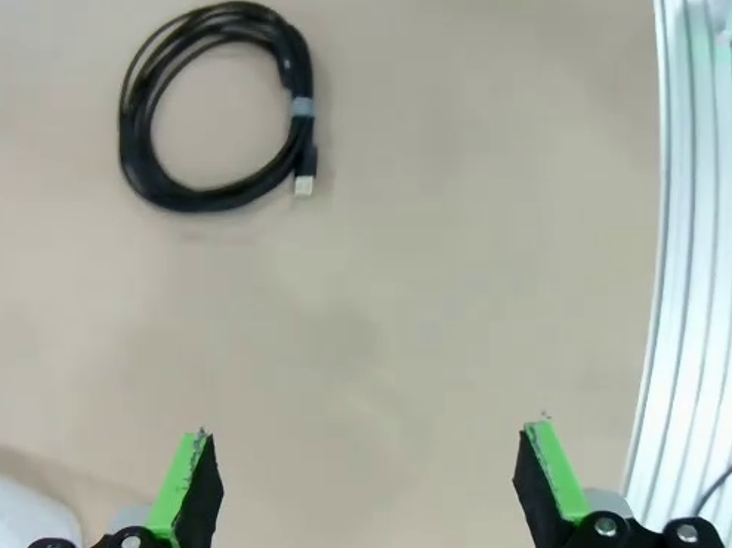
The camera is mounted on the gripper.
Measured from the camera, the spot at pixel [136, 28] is 0.367 meters away.
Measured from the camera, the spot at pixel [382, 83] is 0.346 meters away.
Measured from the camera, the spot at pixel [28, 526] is 0.300 meters away.
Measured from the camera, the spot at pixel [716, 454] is 0.444 meters away.
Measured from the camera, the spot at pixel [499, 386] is 0.327 meters away.
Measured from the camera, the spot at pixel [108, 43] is 0.368 meters away.
